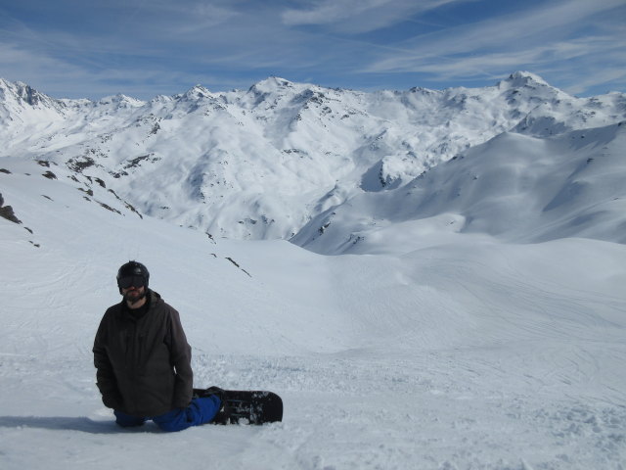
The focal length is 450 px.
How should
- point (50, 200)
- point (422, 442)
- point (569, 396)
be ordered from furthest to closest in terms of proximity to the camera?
point (50, 200)
point (569, 396)
point (422, 442)

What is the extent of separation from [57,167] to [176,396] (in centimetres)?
4717

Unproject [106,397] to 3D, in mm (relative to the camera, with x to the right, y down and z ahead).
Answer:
(-2413, 1888, 5250)

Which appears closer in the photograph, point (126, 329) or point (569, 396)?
point (126, 329)

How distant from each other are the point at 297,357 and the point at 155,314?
1014cm

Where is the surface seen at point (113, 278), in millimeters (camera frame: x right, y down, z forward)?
(-8479, 1854, 19172)

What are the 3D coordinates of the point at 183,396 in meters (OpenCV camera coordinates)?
(-1.52, 1.89, 5.29)

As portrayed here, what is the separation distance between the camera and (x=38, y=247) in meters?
18.4

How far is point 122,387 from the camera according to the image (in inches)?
205

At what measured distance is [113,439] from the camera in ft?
16.3

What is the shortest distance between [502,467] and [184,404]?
3681mm

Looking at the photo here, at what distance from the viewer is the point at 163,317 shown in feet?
16.7

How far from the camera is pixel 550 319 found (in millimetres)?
26219

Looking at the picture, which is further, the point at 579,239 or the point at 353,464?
the point at 579,239

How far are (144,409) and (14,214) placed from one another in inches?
761

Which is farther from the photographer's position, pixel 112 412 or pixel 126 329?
pixel 112 412

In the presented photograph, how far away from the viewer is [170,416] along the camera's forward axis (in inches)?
211

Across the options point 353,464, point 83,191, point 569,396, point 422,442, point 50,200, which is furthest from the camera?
point 83,191

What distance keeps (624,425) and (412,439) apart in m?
3.45

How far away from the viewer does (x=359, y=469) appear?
4.71 meters

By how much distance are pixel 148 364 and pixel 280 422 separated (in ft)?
6.42

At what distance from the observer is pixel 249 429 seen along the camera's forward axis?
572 centimetres

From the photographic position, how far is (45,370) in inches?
349
